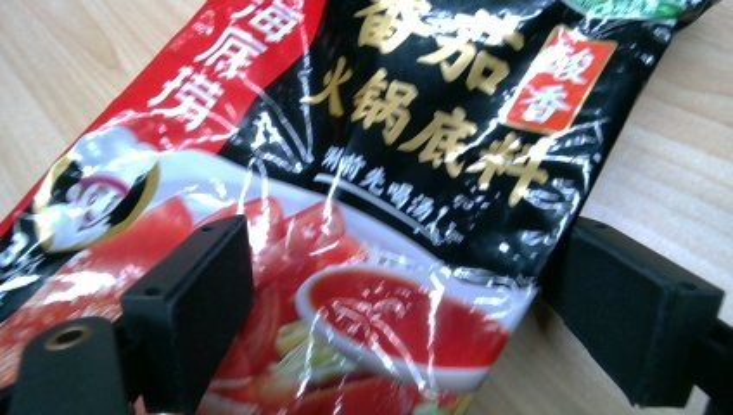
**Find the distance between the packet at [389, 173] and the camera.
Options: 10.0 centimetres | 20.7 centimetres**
10.0 centimetres

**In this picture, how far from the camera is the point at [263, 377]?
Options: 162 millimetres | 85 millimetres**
85 millimetres

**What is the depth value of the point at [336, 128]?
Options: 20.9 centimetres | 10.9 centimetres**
10.9 centimetres

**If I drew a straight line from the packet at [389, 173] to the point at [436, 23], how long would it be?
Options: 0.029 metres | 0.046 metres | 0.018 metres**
0.046 metres

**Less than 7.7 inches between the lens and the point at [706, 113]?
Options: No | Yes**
Yes

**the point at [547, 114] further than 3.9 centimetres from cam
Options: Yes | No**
Yes

